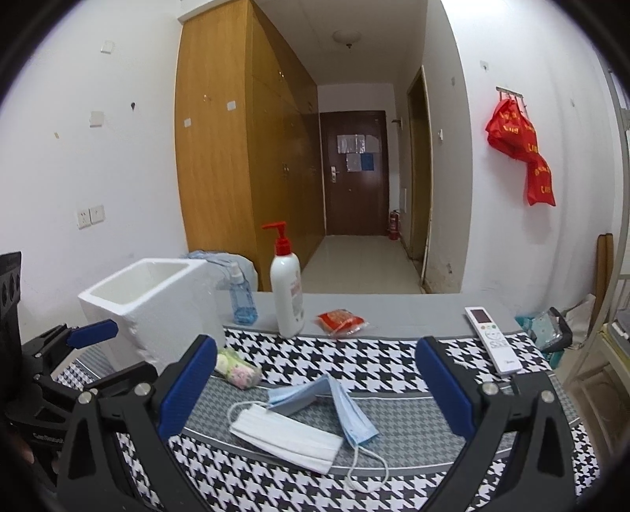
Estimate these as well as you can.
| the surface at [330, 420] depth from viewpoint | 10.1 in |
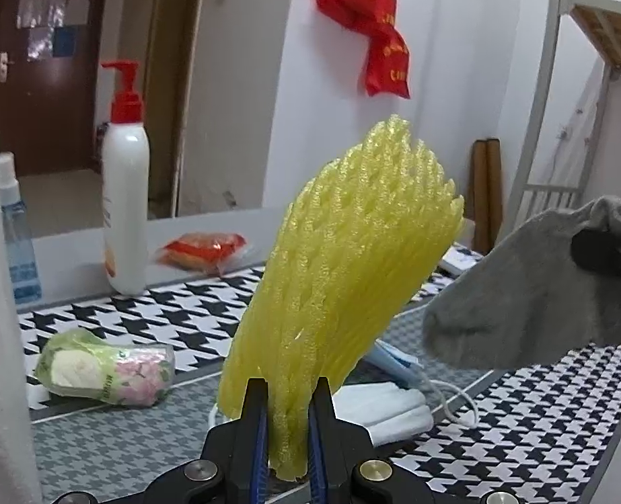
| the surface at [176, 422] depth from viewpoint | 8.9 in |
